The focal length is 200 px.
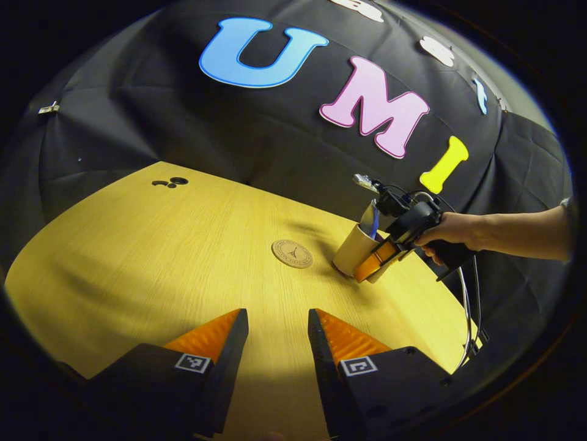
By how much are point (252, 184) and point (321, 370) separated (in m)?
0.645

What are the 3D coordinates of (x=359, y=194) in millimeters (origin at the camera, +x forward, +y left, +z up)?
(701, -247, 111)

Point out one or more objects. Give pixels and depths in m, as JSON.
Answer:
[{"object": "yellow wooden table", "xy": [167, 245], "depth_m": 0.266}, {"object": "round cork coaster", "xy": [292, 253], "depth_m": 0.393}, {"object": "tan cup", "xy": [353, 248], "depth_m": 0.384}]

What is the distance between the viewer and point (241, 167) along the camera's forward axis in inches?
23.83

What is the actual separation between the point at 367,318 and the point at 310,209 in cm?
48.0

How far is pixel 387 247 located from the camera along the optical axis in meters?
0.317

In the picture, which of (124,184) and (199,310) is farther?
(124,184)

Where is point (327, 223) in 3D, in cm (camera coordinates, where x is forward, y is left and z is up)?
(64.7, -11.4, -1.0)

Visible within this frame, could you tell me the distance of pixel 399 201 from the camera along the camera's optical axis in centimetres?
31.9

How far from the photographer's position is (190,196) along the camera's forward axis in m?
0.431

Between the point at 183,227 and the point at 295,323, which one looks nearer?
the point at 295,323

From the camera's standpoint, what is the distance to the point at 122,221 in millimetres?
249

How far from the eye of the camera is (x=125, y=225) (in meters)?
0.245

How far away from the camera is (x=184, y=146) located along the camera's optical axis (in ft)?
1.692

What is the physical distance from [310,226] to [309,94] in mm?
441

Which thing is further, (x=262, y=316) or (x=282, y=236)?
(x=282, y=236)

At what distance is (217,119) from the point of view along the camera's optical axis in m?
0.472

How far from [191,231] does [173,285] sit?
0.140 meters
